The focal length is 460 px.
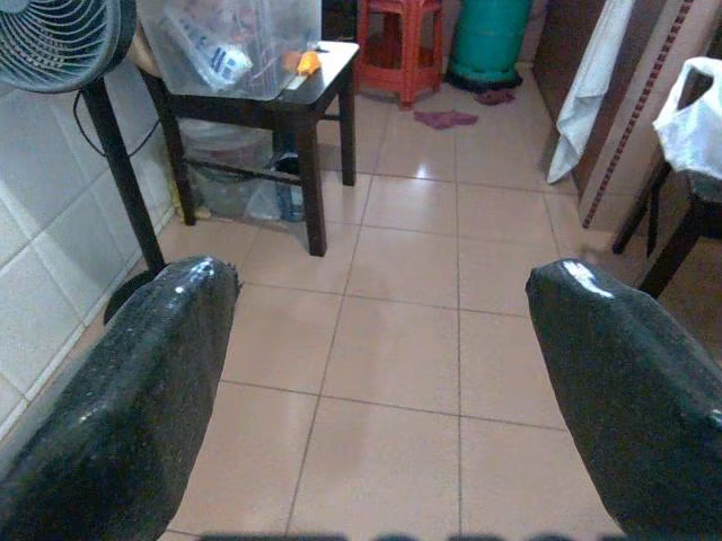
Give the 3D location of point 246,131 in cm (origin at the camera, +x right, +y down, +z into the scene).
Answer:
(-27.6, -32.5, 109.9)

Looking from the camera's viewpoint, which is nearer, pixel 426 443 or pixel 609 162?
pixel 426 443

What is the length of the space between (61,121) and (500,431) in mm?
1024

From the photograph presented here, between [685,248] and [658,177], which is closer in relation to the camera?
[685,248]

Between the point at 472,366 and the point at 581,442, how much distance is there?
36.13 inches

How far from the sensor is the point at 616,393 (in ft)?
0.231

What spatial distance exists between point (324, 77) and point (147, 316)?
1.040m

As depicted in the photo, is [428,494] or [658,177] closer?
[428,494]

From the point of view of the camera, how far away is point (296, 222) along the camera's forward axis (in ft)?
4.215

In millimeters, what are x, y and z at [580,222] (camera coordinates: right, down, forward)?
(626, -128, 1318)

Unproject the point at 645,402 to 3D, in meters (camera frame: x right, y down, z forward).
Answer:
(0.040, 0.019, 0.064)

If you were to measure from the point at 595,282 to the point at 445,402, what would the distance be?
87.3 centimetres

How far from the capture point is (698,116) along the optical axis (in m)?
0.724

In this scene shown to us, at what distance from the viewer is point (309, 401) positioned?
901mm

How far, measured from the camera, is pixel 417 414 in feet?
2.907

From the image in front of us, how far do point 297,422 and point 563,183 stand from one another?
3.663ft

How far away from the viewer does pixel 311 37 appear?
1.098 m

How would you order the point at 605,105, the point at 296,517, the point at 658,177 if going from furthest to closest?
the point at 605,105
the point at 658,177
the point at 296,517

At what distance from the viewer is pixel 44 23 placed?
0.584 metres

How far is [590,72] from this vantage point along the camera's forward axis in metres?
1.192

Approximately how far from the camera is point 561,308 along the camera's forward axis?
85mm

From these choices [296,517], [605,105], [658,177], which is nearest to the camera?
[296,517]
